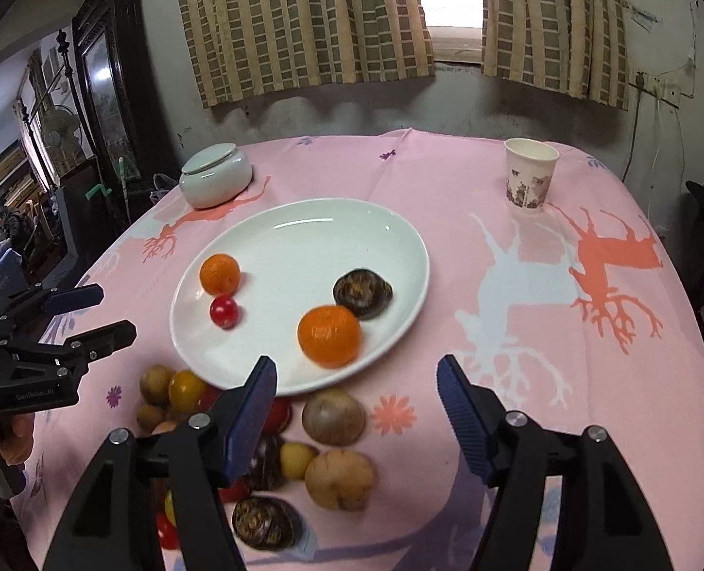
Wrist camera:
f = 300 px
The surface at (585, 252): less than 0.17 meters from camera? No.
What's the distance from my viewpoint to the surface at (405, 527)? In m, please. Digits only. 0.139
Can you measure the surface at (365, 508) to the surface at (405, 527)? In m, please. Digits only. 0.029
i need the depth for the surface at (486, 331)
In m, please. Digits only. 0.230
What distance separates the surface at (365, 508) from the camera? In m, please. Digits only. 0.153
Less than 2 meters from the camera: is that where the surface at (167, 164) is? Yes.
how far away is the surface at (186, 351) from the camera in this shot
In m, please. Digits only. 0.225
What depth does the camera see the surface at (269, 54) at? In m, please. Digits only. 0.818
